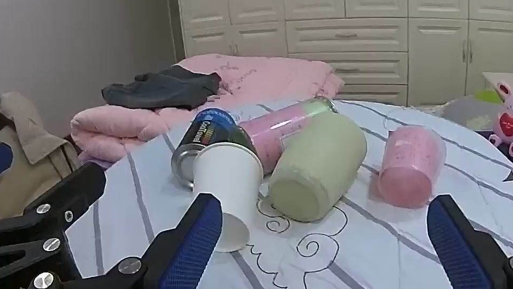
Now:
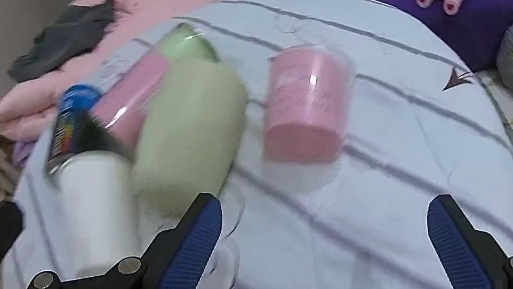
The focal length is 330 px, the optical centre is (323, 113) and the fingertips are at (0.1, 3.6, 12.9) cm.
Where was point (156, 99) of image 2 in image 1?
[296, 136]
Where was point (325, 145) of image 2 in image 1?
[421, 189]
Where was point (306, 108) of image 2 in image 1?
[416, 159]
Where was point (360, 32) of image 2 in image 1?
[447, 140]
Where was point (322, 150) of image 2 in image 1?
[418, 194]
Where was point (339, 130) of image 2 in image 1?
[433, 181]
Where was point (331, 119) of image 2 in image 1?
[429, 173]
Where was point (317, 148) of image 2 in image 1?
[415, 191]
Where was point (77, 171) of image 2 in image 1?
[227, 154]
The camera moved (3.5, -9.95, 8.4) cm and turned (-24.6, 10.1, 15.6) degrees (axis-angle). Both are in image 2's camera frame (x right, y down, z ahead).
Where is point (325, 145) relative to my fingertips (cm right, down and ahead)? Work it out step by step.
Match in image 1: (421, 189)
Lens distortion: small
Without the rotation = (421, 189) rotated by (24.6, -10.1, -15.6) degrees = (358, 26)
Parallax in y = 26 - 145 = -119 px
Pixels from centre = 26 - 113 = -87 px
Depth = (focal length * move down - pixels from centre * move ahead) / parallax = (330 * (-9.95) - (-87) * 8.4) / (-119) = (-3283.5 - (-730.8)) / (-119) = -2552.7 / (-119) = 21.5 cm
Right of the camera = (x - centre x) * depth / focal length = (325 - 323) * 21.5 / 330 = 0.1 cm
Down from the camera = (y - centre y) * depth / focal length = (145 - 113) * 21.5 / 330 = 2.1 cm
Offset = (right, down, depth) - fingertips = (0.1, 2.1, 21.5) - (0.1, 3.6, 12.9) = (0.0, -1.5, 8.6) cm
Is that point where the fingertips would close? no
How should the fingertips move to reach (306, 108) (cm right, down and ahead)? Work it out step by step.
Match in image 1: (416, 159)
Lens distortion: small
Without the rotation = (416, 159) rotated by (24.6, -10.1, -15.6) degrees = (348, -3)
Parallax in y = -3 - 108 = -111 px
Pixels from centre = -3 - 113 = -116 px
Depth = (focal length * move down - pixels from centre * move ahead) / parallax = (330 * (-9.95) - (-116) * 8.4) / (-111) = (-3283.5 - (-974.4)) / (-111) = -2309.1 / (-111) = 20.8 cm
Right of the camera = (x - centre x) * depth / focal length = (306 - 323) * 20.8 / 330 = -1.1 cm
Down from the camera = (y - centre y) * depth / focal length = (108 - 113) * 20.8 / 330 = -0.3 cm
Offset = (right, down, depth) - fingertips = (-1.1, -0.3, 20.8) - (0.1, 3.6, 12.9) = (-1.2, -3.9, 7.9) cm
Is that point where the fingertips would close? no
